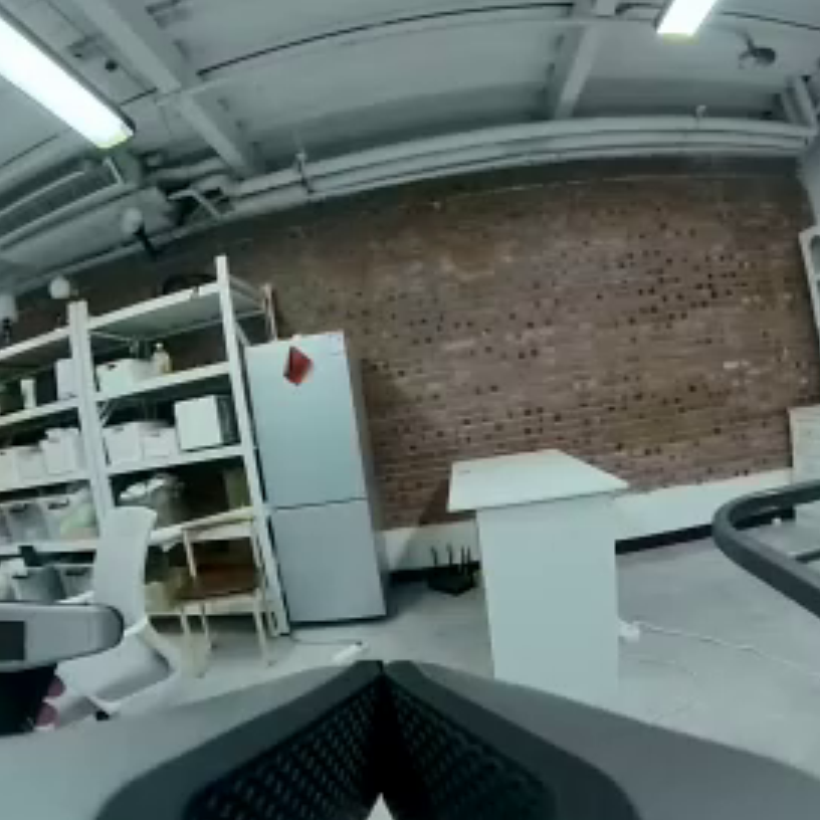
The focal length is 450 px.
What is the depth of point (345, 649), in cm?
201.6
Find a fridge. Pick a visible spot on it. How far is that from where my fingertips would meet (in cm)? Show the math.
Where the fingertips would meet: at (361, 653), depth ≈ 10.7 cm
Fridge: at (312, 477), depth ≈ 221.8 cm
Forward = object depth - fingertip depth = 221.8 - 10.7 = 211.1 cm
Right of the fingertips ≈ -37.6 cm
Down from the fingertips ≈ 13.1 cm
Straight-line distance = sqrt(forward^2 + right^2 + down^2) = sqrt(211.1^2 + (-37.6)^2 + 13.1^2) = 214.8 cm
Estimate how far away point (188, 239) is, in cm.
281.6
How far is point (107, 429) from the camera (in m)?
2.329
